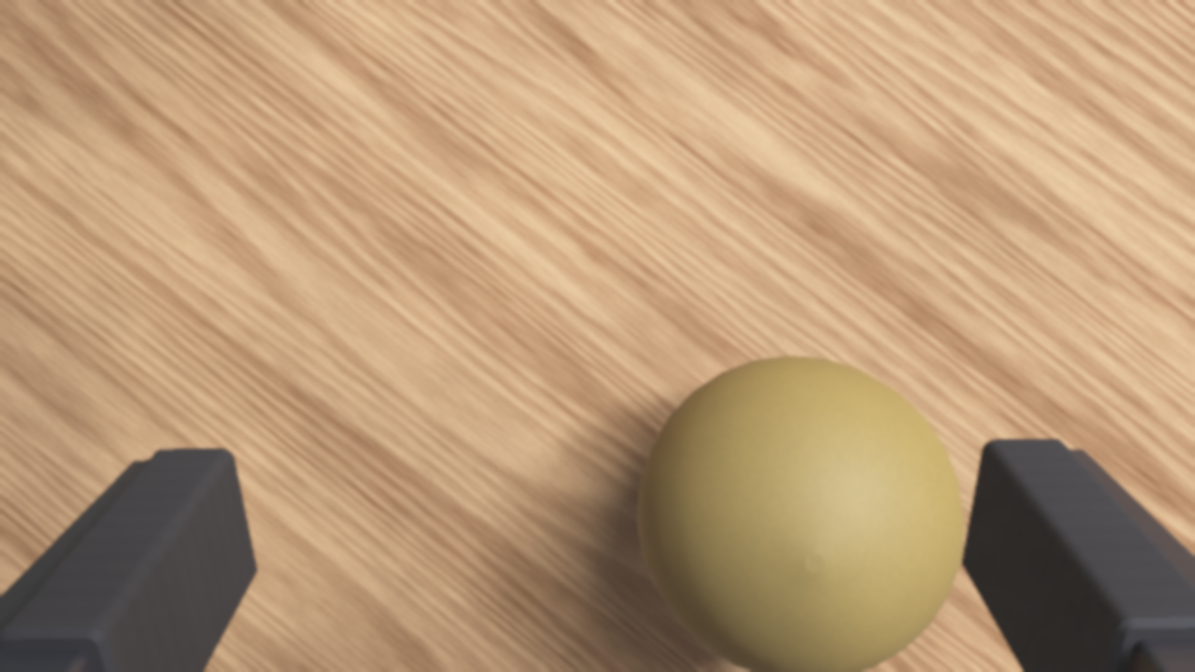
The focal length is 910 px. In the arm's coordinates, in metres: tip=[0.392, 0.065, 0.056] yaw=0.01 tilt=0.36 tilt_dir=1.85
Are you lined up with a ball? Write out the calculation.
Ball: pixel (800, 518)
Where the gripper would land: (655, 385)
Gap right in the picture ≈ 0.024 m
Gap up in the picture ≈ -0.013 m
Picture right, in the arm's axes = (cos(yaw), sin(yaw)) = (cos(0.01), sin(0.01)) = (1.000, 0.010)
Picture up, in the arm's axes = (-sin(yaw), cos(yaw)) = (-0.010, 1.000)
Move = gap right × picture right + gap up × picture up = 0.024 × (1.000, 0.010) + (-0.013) × (-0.010, 1.000) = (0.024, -0.013) m
Goal = tip + move = (0.392, 0.065) + (0.024, -0.013) = (0.416, 0.052) m
Distance to move = √(0.024² + (-0.013)²) = 0.027 m
Lined up (within 0.02 m)? 0.027 ≥ 0.02, so no
